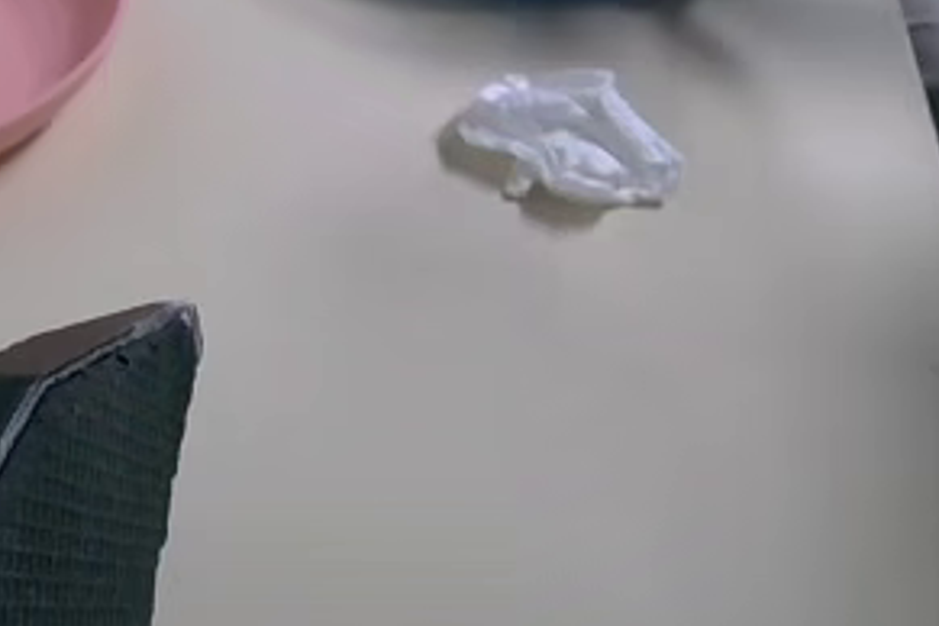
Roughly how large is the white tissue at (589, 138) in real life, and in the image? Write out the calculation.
True size ≈ 6.0 cm
Edge pixels: (463, 138), (663, 138)
Size in pixels = 663 − 463 = 200 px
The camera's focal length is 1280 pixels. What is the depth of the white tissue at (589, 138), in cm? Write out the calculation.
Depth = focal length × true size ÷ size in pixels = 1280 × 6.0 ÷ 200 = 38.4 cm
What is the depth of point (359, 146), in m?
0.376
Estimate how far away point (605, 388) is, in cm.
31.7
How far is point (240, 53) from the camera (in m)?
0.401
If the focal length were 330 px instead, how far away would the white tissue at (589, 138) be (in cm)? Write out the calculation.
Depth = focal length × true size ÷ size in pixels = 330 × 6.0 ÷ 200 = 9.9 cm
